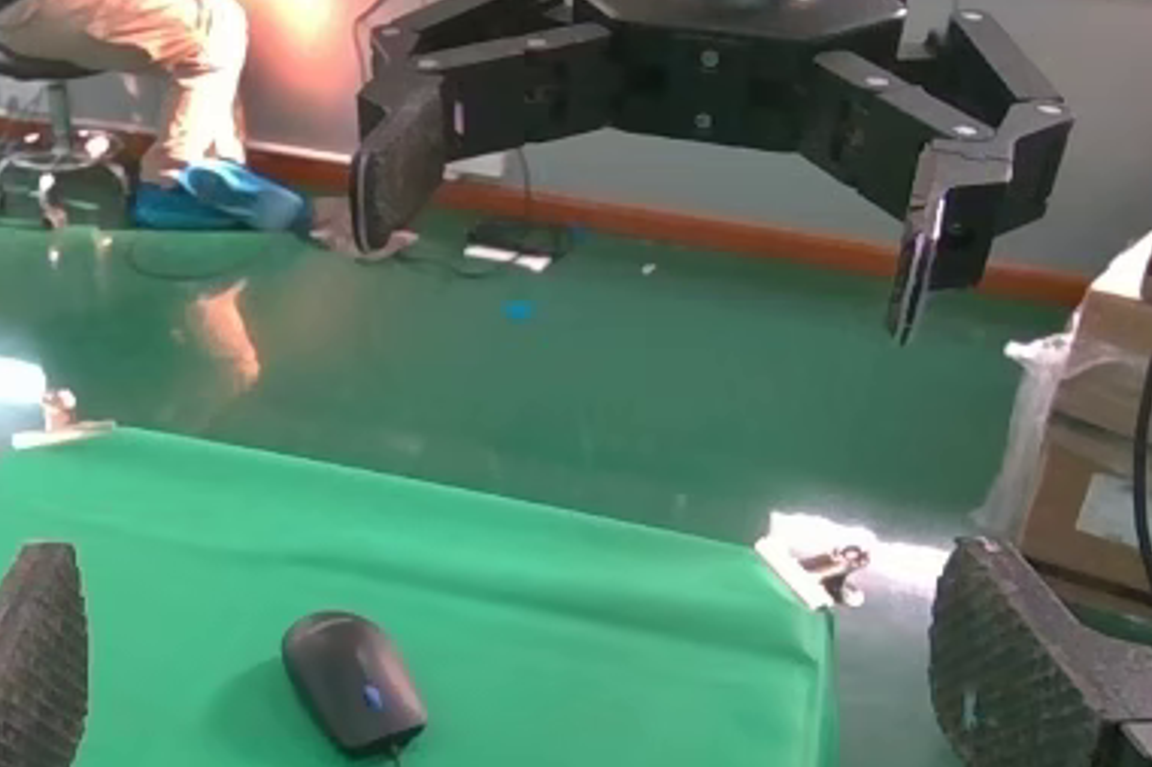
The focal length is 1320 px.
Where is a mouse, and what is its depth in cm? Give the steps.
Position in the image: (356, 674)
Edge pixels: (302, 706), (404, 659)
Size in pixels = √((404 − 302)² + (706 − 659)²) = 112 px
Physical size ≈ 6.2 cm
Distance from the camera = focal length × physical size / size in pixels = 1320 × 6.2 / 112 = 73.1 cm
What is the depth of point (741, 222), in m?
3.240
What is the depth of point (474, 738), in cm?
72.8
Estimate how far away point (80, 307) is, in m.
2.927
